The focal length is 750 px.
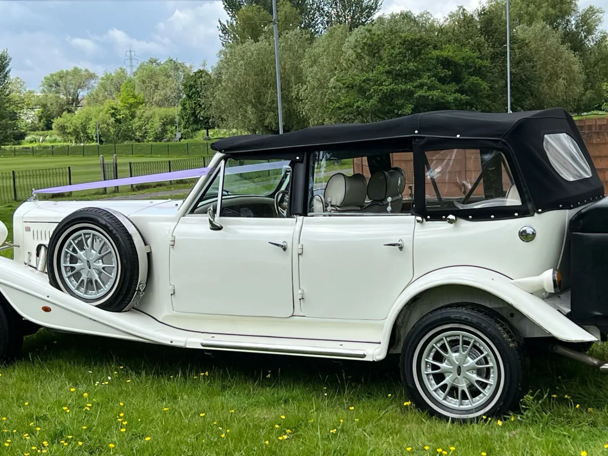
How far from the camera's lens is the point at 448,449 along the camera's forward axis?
423 cm

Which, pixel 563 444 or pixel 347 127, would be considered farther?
pixel 347 127

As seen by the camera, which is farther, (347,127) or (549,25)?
(549,25)

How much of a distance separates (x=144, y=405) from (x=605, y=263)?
3108mm

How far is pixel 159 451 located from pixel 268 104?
190 feet

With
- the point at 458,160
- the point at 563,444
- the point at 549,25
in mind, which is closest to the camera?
the point at 563,444

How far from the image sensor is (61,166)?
199ft

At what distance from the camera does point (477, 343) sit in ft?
15.2

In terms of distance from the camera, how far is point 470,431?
4.42m

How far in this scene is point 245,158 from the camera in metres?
5.71

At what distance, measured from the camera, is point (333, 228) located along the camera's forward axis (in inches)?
205

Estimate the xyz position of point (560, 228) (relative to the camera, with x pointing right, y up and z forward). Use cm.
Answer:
(161, 0, 471)

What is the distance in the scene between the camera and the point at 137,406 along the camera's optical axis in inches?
202

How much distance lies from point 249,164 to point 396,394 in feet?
6.64

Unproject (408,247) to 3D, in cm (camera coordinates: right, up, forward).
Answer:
(68, -13, 492)

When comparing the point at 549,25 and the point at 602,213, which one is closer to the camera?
the point at 602,213

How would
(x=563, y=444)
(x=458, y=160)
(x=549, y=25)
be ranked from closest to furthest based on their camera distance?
1. (x=563, y=444)
2. (x=458, y=160)
3. (x=549, y=25)

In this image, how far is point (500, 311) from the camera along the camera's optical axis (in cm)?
479

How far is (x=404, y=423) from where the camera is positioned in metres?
4.71

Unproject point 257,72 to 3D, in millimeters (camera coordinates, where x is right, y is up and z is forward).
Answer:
(-3799, 12642, 61464)

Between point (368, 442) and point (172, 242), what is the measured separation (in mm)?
2184

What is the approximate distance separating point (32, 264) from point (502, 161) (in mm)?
4126

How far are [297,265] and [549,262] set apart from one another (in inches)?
65.9
